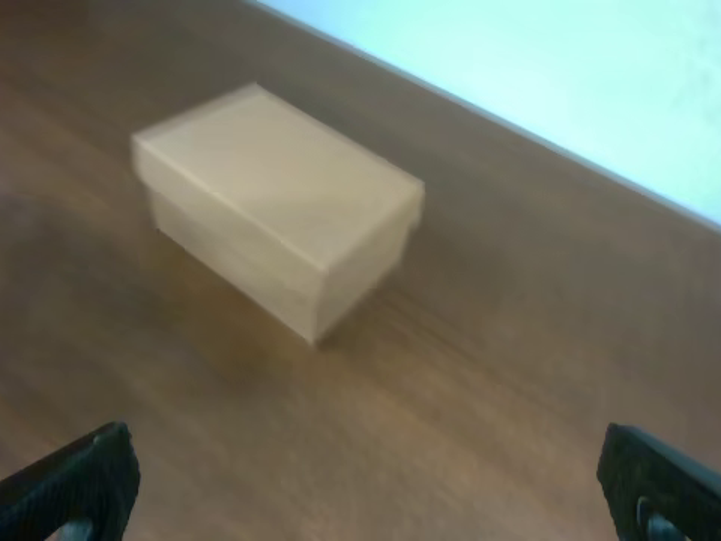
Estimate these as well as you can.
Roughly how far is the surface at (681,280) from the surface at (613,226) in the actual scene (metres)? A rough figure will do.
0.10 m
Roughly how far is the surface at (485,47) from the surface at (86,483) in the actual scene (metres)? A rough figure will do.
0.71 m
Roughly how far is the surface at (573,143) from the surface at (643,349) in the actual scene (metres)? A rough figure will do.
0.33 m
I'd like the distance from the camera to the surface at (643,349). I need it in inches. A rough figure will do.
18 in
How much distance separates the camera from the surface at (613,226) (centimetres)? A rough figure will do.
58 cm
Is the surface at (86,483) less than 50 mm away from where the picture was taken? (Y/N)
N
